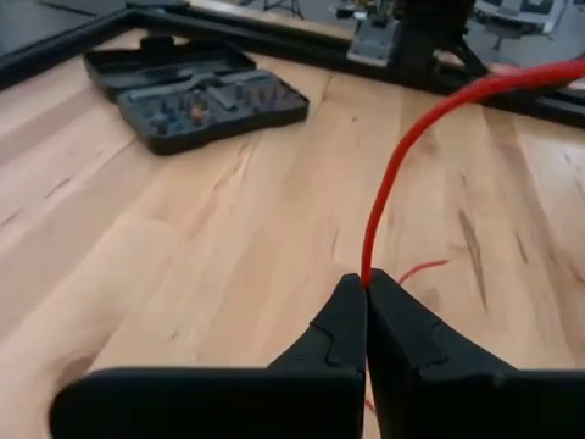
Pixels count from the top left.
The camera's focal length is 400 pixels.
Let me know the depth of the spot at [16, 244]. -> The camera is 25.1 cm from the spot at [16, 244].
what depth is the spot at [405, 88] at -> It's 48.9 cm away.
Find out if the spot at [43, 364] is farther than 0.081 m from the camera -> Yes
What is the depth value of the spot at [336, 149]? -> 36.4 cm.
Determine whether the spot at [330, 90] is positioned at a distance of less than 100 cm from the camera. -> Yes
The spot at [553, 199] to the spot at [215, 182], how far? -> About 29.8 cm apart.
